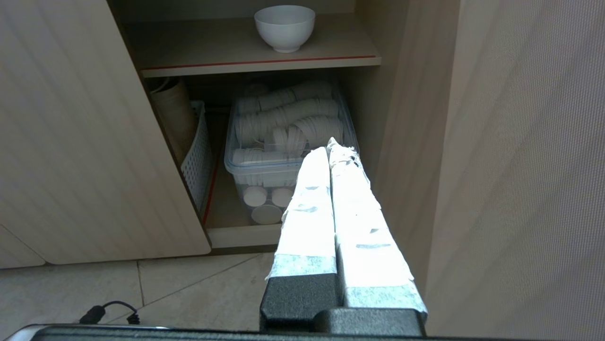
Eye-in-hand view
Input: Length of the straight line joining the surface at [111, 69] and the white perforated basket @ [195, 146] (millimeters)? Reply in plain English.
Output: I'd say 352mm.
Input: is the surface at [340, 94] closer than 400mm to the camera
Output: nope
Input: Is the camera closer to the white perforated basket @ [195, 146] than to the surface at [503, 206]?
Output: nope
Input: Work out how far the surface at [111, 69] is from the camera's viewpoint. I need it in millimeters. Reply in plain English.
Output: I'd estimate 430mm.
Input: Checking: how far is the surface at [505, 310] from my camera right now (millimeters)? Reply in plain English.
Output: 318mm.
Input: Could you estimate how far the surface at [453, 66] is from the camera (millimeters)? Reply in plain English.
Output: Depth: 338mm.
